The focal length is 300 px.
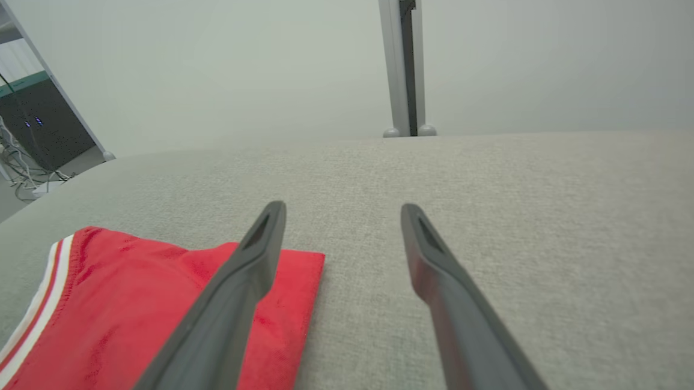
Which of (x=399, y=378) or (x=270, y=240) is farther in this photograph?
(x=399, y=378)

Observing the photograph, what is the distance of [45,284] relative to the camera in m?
0.209

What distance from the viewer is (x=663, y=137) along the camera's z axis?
275mm

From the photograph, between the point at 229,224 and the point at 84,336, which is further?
the point at 229,224

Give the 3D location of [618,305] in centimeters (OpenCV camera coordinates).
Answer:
(14.1, 5.7, 14.8)

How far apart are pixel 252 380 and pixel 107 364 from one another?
0.239 ft

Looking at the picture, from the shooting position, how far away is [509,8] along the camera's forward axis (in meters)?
0.481

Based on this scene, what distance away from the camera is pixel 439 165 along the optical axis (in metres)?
0.290

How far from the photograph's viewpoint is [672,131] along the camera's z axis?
285 millimetres

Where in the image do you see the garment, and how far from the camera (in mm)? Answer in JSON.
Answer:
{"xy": [120, 318], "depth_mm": 151}

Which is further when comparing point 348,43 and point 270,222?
point 348,43

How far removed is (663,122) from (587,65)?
180mm

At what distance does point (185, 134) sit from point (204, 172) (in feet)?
1.766

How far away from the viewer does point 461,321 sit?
0.214 ft

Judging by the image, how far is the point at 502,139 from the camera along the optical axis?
1.074 feet

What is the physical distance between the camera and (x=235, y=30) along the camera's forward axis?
0.616m

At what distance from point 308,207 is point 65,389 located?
0.615 ft

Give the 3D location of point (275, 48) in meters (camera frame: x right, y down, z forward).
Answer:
(-0.150, -0.308, 0.619)
